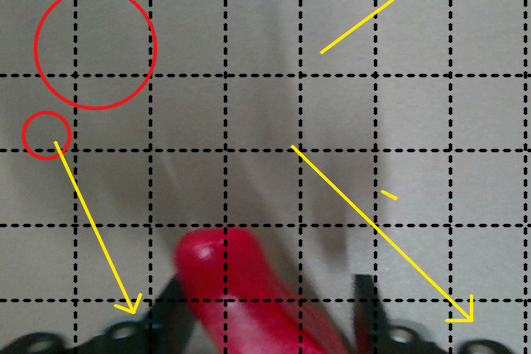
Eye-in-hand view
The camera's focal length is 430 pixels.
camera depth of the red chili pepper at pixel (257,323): 0.13 m.
